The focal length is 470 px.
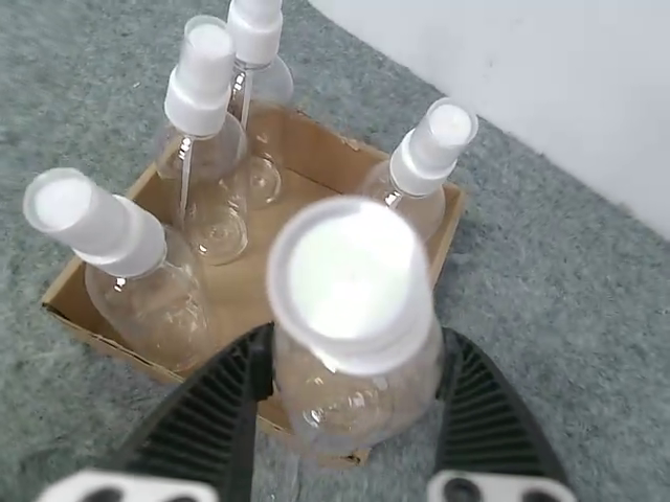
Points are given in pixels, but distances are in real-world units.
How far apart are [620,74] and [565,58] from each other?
0.033 metres

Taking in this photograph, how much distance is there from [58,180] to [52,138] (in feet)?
0.667

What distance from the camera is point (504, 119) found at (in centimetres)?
34.5

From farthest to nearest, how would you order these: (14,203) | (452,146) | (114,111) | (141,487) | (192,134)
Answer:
(114,111), (14,203), (192,134), (452,146), (141,487)

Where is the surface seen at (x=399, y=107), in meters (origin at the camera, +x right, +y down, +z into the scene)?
(0.039, -0.105, 0.343)

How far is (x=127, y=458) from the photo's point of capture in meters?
0.078

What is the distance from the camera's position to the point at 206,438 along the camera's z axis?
0.087 m

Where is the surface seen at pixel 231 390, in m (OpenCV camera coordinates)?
(-0.024, 0.029, 0.100)

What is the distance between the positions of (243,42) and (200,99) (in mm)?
39

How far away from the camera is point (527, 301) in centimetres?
28.9

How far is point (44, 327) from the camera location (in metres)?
0.235

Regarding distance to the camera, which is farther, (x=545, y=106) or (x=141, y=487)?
(x=545, y=106)

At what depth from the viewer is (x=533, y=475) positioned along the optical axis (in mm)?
80

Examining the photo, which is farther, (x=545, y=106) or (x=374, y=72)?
(x=374, y=72)

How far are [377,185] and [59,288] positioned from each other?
0.140 meters

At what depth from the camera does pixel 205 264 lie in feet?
0.855

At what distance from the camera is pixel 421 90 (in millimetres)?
354

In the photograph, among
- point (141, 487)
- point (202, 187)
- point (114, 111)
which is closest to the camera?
point (141, 487)

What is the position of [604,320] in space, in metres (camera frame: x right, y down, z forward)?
(0.160, 0.042, 0.293)

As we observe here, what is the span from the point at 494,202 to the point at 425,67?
11.6cm

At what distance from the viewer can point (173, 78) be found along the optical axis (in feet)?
0.544

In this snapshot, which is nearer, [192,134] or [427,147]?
[427,147]

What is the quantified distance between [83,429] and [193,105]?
0.159 m
